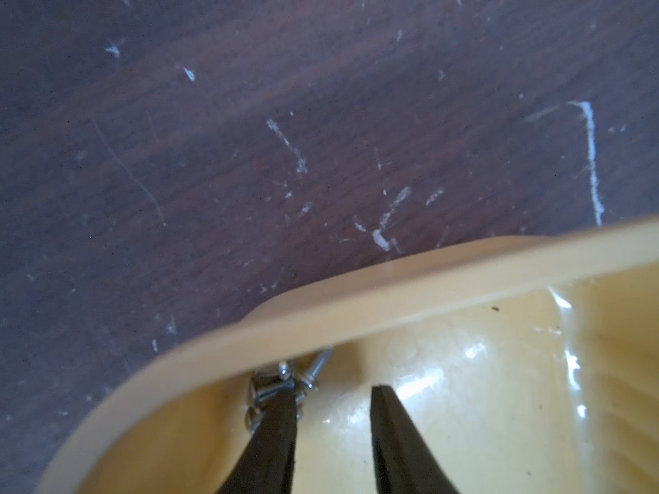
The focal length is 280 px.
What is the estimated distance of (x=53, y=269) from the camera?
10.3 cm

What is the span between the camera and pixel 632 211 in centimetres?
10.9

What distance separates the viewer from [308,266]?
0.349 feet

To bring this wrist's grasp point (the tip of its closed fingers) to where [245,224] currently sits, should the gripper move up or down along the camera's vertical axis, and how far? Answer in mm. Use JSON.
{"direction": "up", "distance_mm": 57}

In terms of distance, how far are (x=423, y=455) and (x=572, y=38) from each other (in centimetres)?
14.0

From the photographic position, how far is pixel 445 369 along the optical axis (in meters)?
0.112

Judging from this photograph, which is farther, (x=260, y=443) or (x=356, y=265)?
(x=356, y=265)

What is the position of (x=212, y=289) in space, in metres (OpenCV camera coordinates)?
(-0.045, 0.015, 0.106)

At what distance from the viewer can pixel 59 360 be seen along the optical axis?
0.107 m

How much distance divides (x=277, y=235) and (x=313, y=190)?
0.068 feet

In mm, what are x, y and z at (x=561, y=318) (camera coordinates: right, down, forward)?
(92, 27, 111)

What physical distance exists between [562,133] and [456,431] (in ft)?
0.387

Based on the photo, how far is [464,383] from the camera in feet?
0.371

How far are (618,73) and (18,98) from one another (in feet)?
0.711

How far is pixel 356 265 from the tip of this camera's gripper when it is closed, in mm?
45

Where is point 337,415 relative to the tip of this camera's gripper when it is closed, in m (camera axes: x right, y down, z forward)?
(0.003, 0.014, 0.017)

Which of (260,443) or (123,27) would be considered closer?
(260,443)

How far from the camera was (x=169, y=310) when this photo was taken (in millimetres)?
106

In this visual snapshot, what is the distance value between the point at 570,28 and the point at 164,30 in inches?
5.72

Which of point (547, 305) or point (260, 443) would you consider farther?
point (547, 305)

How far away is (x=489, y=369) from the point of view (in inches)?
4.42

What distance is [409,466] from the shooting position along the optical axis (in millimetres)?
62

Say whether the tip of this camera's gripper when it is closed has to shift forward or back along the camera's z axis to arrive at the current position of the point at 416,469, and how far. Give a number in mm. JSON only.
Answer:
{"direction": "back", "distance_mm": 34}

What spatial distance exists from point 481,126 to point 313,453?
13.7 cm

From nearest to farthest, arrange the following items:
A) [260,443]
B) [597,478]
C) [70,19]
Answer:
[260,443], [70,19], [597,478]

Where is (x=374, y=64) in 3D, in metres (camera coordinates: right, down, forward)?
(0.016, -0.061, 0.099)

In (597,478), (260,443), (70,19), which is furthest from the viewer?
(597,478)
